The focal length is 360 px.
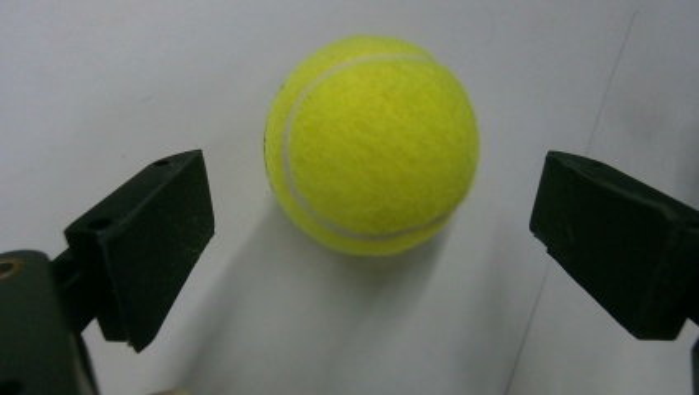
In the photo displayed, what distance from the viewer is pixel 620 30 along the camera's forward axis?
225 millimetres

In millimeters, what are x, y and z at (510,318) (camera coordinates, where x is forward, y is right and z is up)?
(132, 60, -45)

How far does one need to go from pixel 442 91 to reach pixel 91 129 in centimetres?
13.5

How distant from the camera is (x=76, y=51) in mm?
155

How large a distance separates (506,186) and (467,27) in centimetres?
10.3

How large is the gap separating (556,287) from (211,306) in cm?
13.0

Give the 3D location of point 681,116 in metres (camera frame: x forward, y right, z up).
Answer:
(0.199, 0.186, 0.046)

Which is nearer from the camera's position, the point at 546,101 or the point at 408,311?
the point at 408,311

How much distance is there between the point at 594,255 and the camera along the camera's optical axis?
0.075 meters

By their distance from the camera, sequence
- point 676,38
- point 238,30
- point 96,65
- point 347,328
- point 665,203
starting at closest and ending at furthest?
point 665,203, point 347,328, point 96,65, point 238,30, point 676,38

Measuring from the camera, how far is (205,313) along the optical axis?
11.7 cm

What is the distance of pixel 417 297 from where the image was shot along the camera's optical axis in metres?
0.130

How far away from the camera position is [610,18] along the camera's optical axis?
0.230 meters

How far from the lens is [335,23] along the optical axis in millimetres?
187

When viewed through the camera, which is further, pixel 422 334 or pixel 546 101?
pixel 546 101

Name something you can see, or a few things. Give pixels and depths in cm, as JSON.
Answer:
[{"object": "ball", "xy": [373, 145], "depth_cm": 8.3}]

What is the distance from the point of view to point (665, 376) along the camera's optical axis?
5.21 inches

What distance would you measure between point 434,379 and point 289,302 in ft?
0.181
